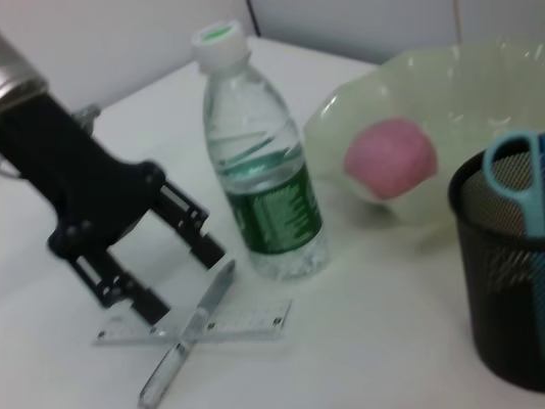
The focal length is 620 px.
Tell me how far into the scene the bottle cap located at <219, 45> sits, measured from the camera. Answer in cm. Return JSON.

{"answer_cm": 35.1}

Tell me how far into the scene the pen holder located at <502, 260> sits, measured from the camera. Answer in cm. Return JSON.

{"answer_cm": 27.1}

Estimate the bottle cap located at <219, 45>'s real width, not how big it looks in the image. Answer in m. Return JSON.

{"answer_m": 0.031}

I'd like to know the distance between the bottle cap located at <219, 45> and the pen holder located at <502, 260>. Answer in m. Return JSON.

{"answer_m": 0.190}

